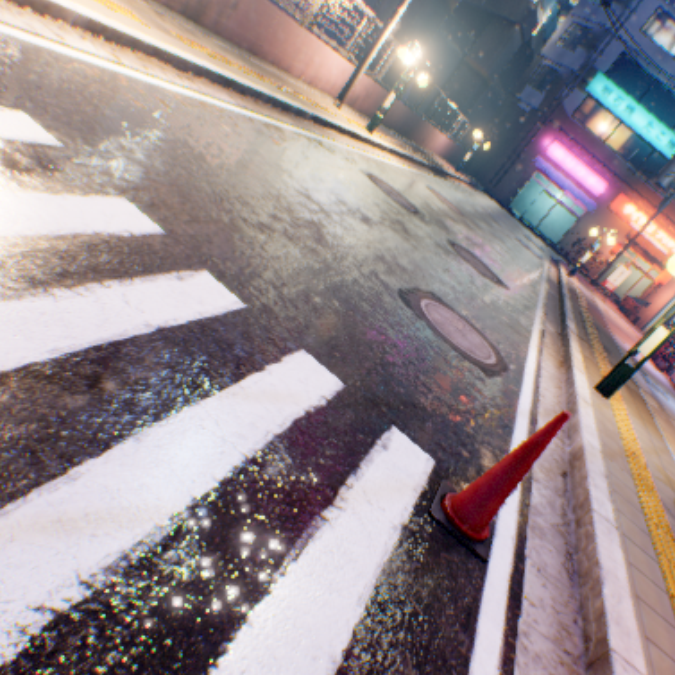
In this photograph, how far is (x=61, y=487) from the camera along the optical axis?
1897 millimetres

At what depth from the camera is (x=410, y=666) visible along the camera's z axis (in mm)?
2051

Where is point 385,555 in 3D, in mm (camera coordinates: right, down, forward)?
(224, 956, 2471)

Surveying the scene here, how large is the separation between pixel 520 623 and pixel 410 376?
201 cm

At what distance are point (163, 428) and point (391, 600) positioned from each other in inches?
44.5

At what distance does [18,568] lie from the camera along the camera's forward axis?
64.2 inches

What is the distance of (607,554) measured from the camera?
3.29 m

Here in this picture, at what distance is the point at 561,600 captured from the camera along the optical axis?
9.67 feet

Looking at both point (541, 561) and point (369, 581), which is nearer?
point (369, 581)

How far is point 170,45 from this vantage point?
298 inches

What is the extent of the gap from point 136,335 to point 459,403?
2.56m

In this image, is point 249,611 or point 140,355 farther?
point 140,355

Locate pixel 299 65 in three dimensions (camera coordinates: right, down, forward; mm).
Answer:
(-739, -6182, 13532)

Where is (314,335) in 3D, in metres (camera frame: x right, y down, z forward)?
(-0.12, -0.01, 3.84)

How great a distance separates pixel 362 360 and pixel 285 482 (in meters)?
1.61

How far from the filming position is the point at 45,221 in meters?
3.08

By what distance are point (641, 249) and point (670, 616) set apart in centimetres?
3664

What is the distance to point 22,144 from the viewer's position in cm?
359

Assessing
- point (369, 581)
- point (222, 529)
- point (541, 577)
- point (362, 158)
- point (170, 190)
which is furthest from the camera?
point (362, 158)

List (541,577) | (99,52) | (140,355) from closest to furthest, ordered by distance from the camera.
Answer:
(140,355), (541,577), (99,52)

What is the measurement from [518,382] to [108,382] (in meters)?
4.57

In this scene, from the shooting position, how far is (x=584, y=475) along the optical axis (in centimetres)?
427

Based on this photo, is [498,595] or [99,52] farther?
[99,52]
